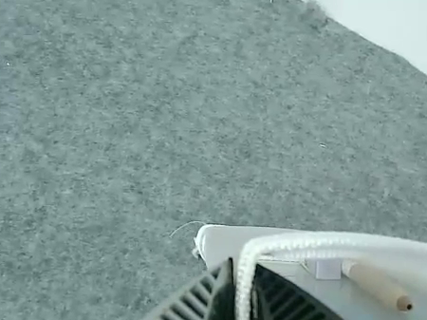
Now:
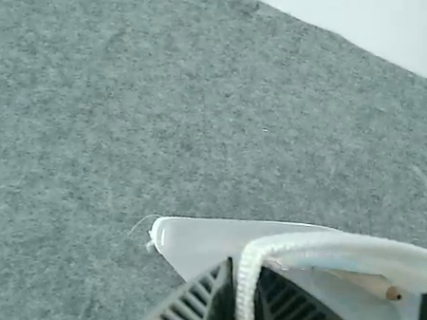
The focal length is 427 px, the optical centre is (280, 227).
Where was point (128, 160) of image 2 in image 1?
[189, 160]
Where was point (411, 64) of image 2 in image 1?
out of view
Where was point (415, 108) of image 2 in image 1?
out of view
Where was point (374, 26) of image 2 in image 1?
out of view
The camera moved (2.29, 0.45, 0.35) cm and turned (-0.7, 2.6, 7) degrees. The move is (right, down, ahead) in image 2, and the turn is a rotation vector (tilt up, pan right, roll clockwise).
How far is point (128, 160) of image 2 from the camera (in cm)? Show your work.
Match in image 1: (189, 160)
Lens distortion: small
With the camera's turn undone = (189, 160) rotated by (0.7, -2.6, -7) degrees = (160, 167)
Parallax in x = 160 - 128 = 32 px
Pixels from centre = 160 - 280 = -120 px
Depth = (focal length * move right - pixels from centre * move ahead) / parallax = (427 * 2.29 - (-120) * 0.35) / 32 = (977.83 - (-42)) / 32 = 1019.83 / 32 = 31.9 cm
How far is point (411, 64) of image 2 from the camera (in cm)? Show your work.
Match in image 1: out of view, so can't triangulate
Depth by eye ≈ 41.5 cm
